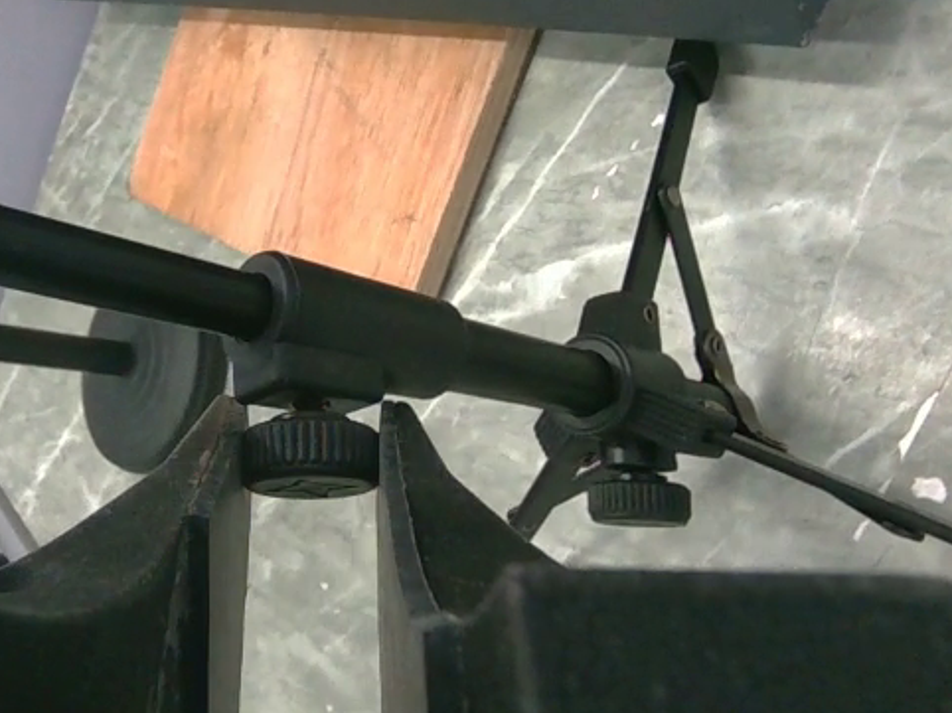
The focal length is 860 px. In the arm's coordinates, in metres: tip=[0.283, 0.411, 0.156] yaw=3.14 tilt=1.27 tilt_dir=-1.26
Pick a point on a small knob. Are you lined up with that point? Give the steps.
Small knob: at (309, 453)
Going straight down, the gripper lands at: (554, 451)
Error right in the picture ~ 0.017 m (measured in the arm's xy plane; from this camera angle, the point appears left of the landing spot)
Error up in the picture ~ -0.009 m
Picture right, in the arm's axes = (cos(yaw), sin(yaw)) = (cos(3.14), sin(3.14)) = (-1.000, 0.002)
Picture up, in the arm's axes = (-sin(yaw), cos(yaw)) = (-0.002, -1.000)
Move = error right * picture right + error up * picture up = 0.017 * (-1.000, 0.002) + (-0.009) * (-0.002, -1.000) = (-0.017, 0.009) m
Goal = tip + move = (0.283, 0.411) + (-0.017, 0.009) = (0.266, 0.420) m
Distance to move = sqrt((-0.017)**2 + 0.009**2) = 0.019 m
Lined up (within 0.02 m)? 0.019 < 0.02, so yes
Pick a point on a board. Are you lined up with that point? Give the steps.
Board: at (328, 137)
Going straight down, the gripper lands at: (554, 451)
Error right in the picture ~ -0.125 m
Error up in the picture ~ 0.142 m
Picture right, in the arm's axes = (cos(yaw), sin(yaw)) = (cos(3.14), sin(3.14)) = (-1.000, 0.002)
Picture up, in the arm's axes = (-sin(yaw), cos(yaw)) = (-0.002, -1.000)
Move = error right * picture right + error up * picture up = -0.125 * (-1.000, 0.002) + 0.142 * (-0.002, -1.000) = (0.125, -0.142) m
Goal = tip + move = (0.283, 0.411) + (0.125, -0.142) = (0.408, 0.269) m
Distance to move = sqrt(0.125**2 + (-0.142)**2) = 0.189 m
Lined up (within 0.02 m)? 0.189 >= 0.02, so no
